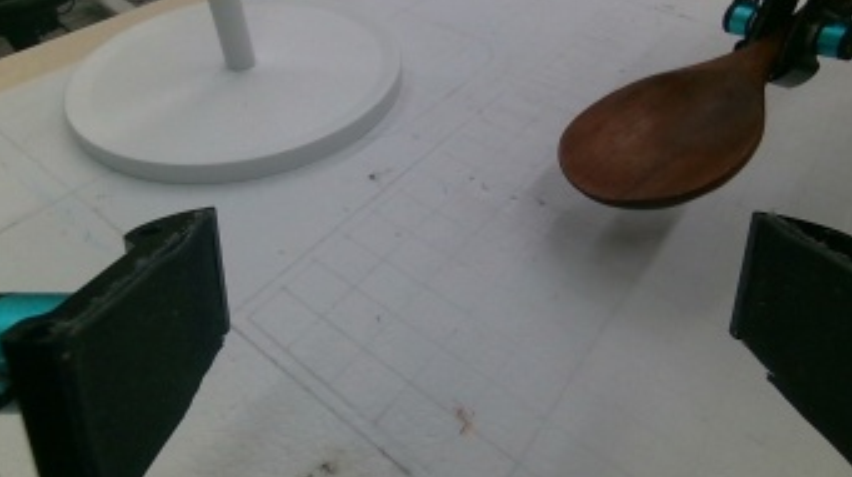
Quick one: depth of the spoon at pixel (663, 133)? Say it as you would aloud.
Answer:
Twenty-three centimetres
the spoon at pixel (663, 133) how wide
Say it as you would aloud.
Answer:
Nine centimetres
